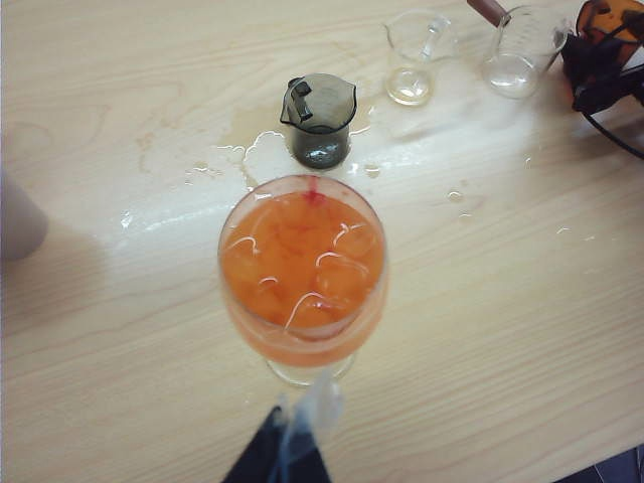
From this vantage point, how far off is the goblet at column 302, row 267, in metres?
0.191 metres
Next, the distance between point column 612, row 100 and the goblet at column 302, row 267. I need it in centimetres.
35.8 centimetres
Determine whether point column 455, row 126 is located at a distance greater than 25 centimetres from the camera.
yep
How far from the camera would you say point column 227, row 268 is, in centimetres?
18.7 centimetres
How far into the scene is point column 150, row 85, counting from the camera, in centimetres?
44.7 centimetres
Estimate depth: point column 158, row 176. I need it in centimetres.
40.9 centimetres
